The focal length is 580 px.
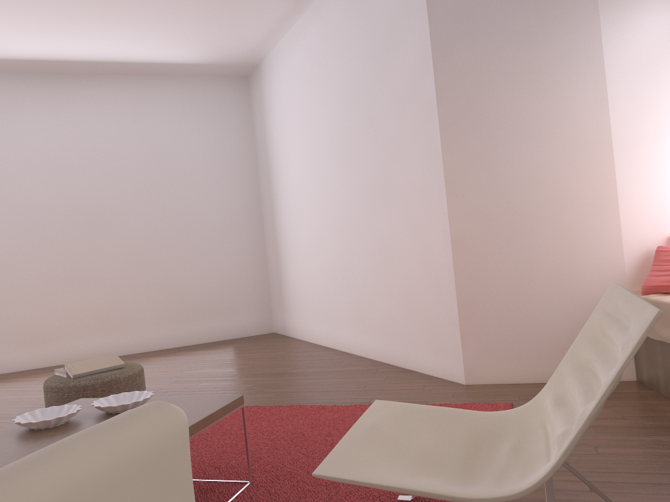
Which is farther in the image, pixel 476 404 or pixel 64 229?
pixel 64 229

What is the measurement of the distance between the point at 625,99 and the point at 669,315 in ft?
4.40

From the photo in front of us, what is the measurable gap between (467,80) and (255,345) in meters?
3.84

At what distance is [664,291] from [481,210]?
3.67 ft

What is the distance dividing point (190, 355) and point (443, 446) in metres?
4.69

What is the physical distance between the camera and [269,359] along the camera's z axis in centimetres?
541

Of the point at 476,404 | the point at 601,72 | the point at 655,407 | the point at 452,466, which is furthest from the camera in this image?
the point at 601,72

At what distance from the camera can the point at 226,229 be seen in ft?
23.4

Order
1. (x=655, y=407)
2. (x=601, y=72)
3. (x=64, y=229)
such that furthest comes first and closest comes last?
(x=64, y=229)
(x=601, y=72)
(x=655, y=407)

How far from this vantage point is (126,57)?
245 inches

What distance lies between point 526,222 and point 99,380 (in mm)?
2807

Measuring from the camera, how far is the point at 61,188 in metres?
6.48

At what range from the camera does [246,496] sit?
232 cm

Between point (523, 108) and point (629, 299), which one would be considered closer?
point (629, 299)

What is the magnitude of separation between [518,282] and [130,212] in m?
4.73

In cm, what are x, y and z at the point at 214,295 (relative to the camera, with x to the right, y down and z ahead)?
(-147, 54, 705)

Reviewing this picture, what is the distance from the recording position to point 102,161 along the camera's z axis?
6.64 metres

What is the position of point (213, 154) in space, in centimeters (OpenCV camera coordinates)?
(-149, -118, 711)

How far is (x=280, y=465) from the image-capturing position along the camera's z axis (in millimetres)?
2628

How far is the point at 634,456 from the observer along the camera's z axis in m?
2.35

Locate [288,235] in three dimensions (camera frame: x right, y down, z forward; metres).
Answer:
(-0.53, -0.17, 6.53)

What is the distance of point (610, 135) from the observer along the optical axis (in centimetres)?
346

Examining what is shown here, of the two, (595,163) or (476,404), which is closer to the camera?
(476,404)
